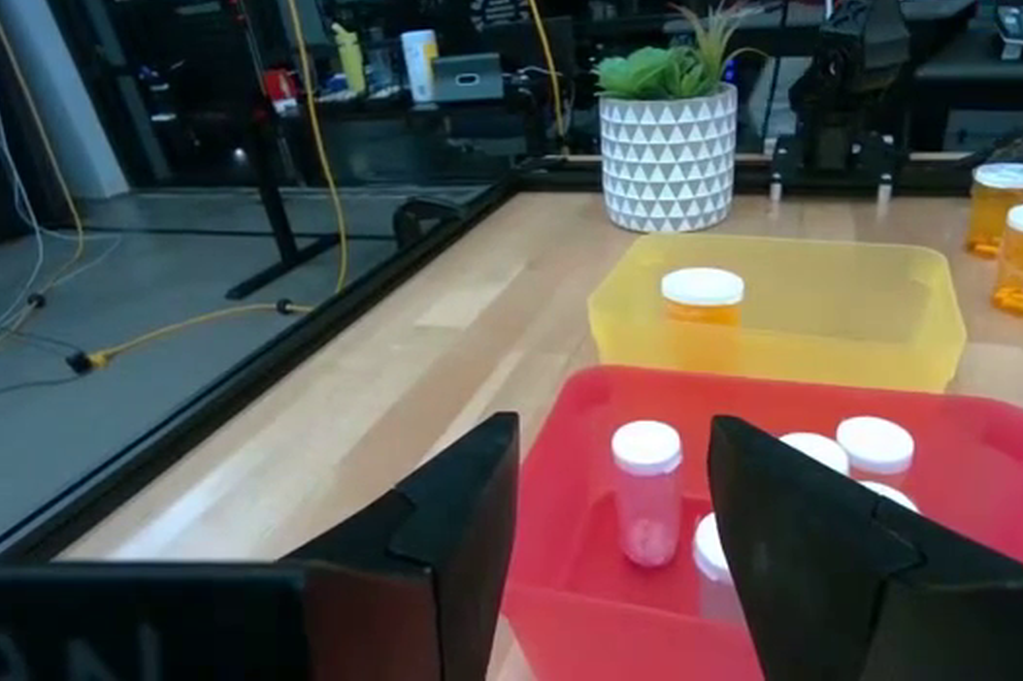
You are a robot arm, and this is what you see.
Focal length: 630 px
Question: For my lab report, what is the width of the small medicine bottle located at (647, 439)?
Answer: Close to 2.5 cm.

